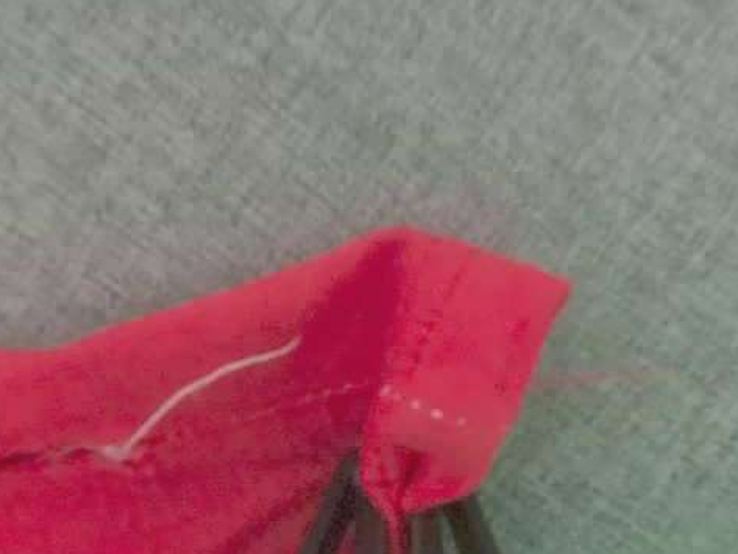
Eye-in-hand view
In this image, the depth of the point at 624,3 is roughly 9.9 centimetres.
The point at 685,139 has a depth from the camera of 9.9 centimetres.
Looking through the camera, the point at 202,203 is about 10.1 centimetres away.
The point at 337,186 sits 10.1 centimetres from the camera.
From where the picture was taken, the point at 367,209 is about 10.0 centimetres away.
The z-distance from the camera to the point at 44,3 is 10.1 centimetres.
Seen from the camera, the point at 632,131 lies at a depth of 10.0 centimetres.
